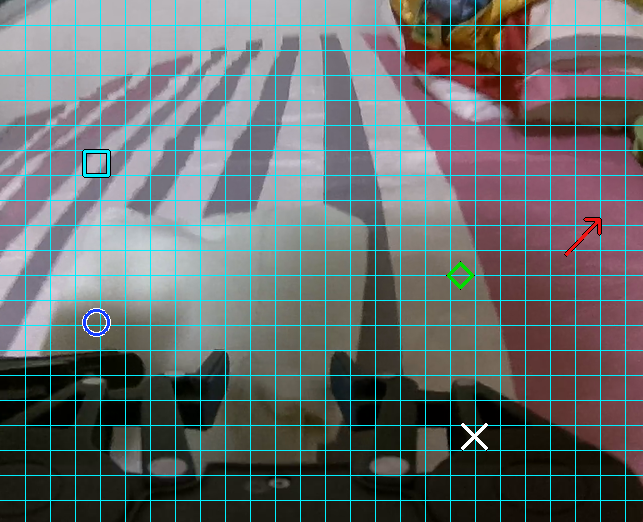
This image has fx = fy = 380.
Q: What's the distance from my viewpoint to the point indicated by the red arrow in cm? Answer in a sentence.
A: The point indicated by the red arrow sits 27.2 centimetres from the camera.
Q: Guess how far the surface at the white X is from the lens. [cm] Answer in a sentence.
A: The camera sees the surface at the white X at a depth of 6.4 centimetres.
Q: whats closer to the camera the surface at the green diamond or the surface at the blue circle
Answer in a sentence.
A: Of the two, the surface at the green diamond and the surface at the blue circle, the one nearest the camera is the surface at the blue circle.
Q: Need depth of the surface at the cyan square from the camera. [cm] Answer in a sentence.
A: The camera sees the surface at the cyan square at a depth of 46.1 centimetres.
